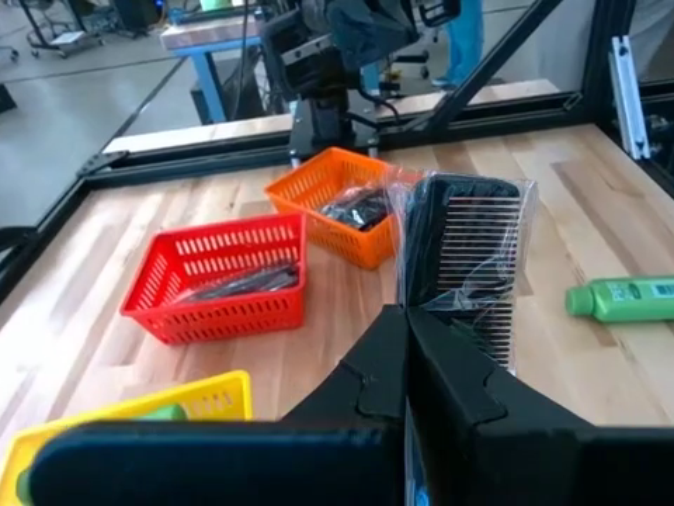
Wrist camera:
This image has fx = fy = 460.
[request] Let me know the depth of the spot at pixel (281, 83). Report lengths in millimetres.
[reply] 413 millimetres
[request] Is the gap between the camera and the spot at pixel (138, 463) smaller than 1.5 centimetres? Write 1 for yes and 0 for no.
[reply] 0
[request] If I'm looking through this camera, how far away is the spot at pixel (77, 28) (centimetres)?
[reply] 523.9 centimetres
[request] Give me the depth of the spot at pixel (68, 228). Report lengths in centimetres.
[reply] 63.8 centimetres
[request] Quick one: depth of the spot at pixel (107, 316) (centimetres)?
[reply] 47.7 centimetres
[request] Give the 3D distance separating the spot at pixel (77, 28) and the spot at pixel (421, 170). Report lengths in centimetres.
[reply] 602.6 centimetres
